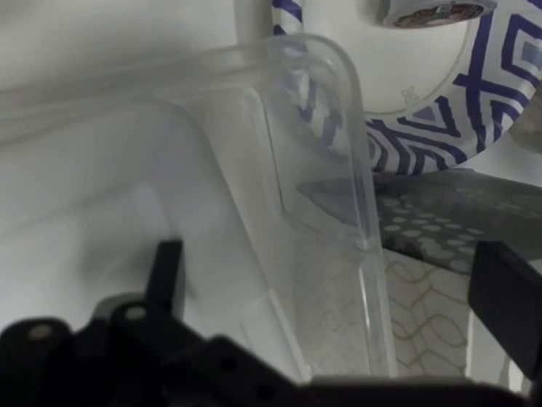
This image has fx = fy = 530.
Q: How much larger is the depth of the patterned plate near 411,76 than that of pixel 401,300 (millimetres)?
A: 106 mm
Q: From this vantage point, how far off is pixel 487,22 (millimetres)?
A: 297 mm
Q: What's the camera's distance to pixel 43,253 (millimetres)?
A: 145 mm
Q: Between pixel 347,400 and pixel 511,314, which is at greater depth?
A: Pixel 511,314
